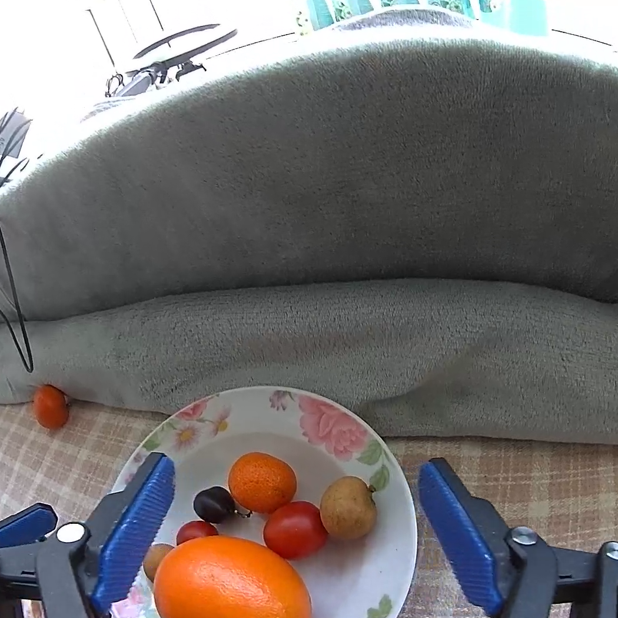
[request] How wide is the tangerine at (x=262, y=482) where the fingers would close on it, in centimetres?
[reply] Approximately 4 centimetres.
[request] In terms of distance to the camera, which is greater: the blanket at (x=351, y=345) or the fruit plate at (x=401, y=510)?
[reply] The more distant is the blanket.
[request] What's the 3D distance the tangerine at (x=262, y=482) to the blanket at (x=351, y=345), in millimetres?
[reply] The distance is about 86 millimetres.
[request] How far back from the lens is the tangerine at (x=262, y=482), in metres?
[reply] Maybe 0.18 metres.
